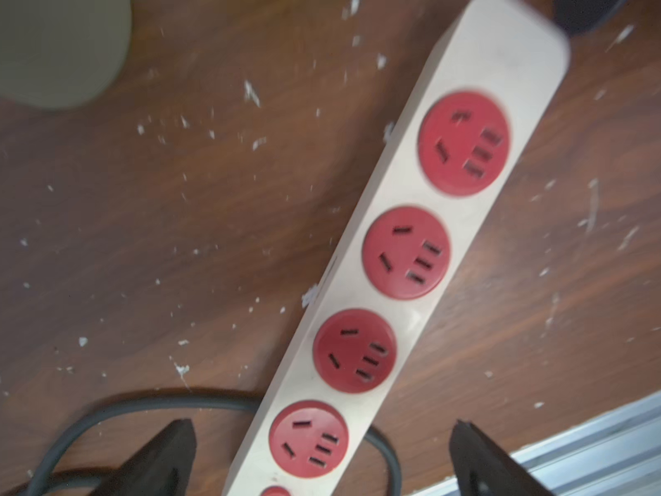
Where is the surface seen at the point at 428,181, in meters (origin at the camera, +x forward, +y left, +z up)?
(0.114, -0.039, 0.024)

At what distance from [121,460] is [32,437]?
1.78 inches

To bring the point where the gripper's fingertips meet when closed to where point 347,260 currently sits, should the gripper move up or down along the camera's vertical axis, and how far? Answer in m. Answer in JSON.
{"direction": "up", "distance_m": 0.052}

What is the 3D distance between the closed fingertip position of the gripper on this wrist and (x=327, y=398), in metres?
0.033

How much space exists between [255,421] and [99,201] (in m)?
0.127

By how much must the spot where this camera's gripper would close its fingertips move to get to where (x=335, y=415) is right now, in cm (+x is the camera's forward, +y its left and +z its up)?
(3.1, -0.6, -1.4)

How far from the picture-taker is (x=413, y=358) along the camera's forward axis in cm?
16.1

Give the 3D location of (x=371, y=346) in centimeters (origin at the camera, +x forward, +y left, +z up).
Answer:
(12.0, -1.8, -4.1)

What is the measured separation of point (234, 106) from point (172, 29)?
40mm

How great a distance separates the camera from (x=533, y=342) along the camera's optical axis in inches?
6.70

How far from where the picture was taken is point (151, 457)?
0.068 m

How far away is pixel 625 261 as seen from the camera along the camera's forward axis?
171mm

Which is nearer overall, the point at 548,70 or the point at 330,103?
the point at 548,70

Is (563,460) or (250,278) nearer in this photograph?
(250,278)

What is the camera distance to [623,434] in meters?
0.187

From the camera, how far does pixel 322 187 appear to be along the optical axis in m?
0.145

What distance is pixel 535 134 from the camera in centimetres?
15.4

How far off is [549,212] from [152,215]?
0.212m

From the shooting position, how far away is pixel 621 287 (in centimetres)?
17.3

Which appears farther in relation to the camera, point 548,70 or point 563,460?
point 563,460

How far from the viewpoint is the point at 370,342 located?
12.1cm

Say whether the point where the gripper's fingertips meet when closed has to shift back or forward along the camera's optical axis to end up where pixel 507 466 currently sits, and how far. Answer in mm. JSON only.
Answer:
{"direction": "back", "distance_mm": 23}

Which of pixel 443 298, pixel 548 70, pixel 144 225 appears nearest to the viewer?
pixel 548 70

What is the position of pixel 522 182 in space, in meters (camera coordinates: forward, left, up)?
(0.158, -0.104, 0.033)

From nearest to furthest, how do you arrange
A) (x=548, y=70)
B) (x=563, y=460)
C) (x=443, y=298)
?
(x=548, y=70) < (x=443, y=298) < (x=563, y=460)

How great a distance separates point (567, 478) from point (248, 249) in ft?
0.843

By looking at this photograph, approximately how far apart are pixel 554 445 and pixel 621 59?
0.212 m
